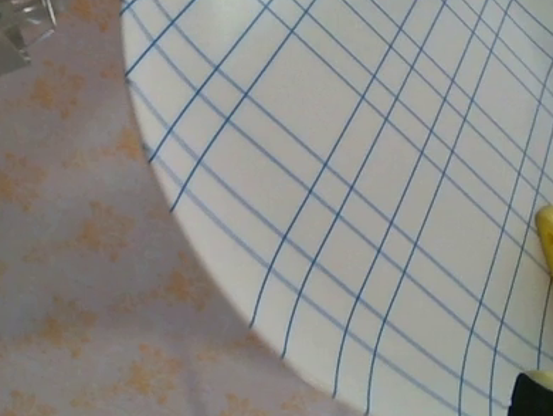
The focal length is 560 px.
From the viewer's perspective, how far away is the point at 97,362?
515 millimetres

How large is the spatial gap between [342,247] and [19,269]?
0.421 metres

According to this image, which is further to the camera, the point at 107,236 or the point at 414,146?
the point at 107,236

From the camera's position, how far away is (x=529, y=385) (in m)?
0.091

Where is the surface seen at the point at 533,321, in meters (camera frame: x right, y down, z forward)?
(0.099, 0.044, 0.221)

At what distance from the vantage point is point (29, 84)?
0.517m

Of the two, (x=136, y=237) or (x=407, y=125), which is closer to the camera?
(x=407, y=125)

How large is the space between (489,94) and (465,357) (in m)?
0.118

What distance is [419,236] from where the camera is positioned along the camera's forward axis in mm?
203

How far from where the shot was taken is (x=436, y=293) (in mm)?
199

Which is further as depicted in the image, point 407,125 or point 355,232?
point 407,125

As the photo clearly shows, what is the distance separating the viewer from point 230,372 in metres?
0.530

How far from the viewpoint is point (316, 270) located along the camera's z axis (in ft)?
0.568

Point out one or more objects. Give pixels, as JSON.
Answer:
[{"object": "plaid plate", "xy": [366, 138]}]

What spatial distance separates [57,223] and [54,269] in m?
0.043

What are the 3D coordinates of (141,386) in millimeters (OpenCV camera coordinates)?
(-127, 167, 519)

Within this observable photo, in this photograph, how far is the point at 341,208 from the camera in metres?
0.187

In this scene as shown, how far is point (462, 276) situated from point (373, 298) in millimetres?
46
